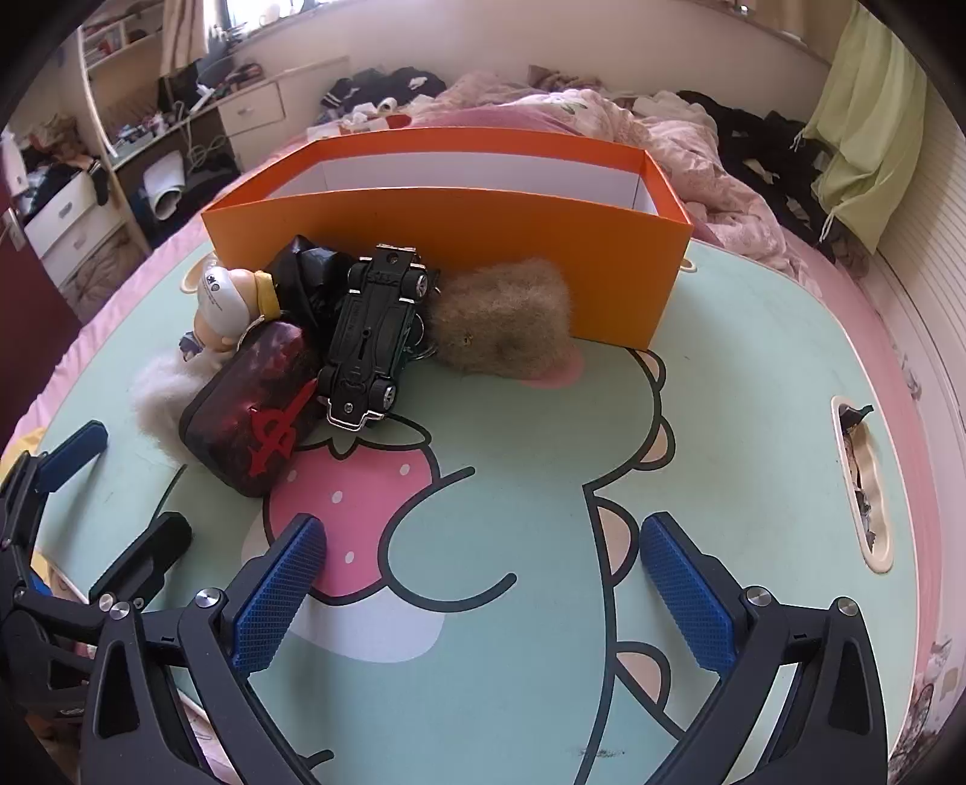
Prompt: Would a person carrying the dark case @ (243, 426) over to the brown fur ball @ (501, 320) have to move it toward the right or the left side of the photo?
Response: Right.

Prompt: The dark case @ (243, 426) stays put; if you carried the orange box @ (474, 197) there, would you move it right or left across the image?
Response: Left.

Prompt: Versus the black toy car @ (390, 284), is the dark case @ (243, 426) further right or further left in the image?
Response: Left.

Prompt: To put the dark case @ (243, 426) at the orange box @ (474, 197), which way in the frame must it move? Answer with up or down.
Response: Up.

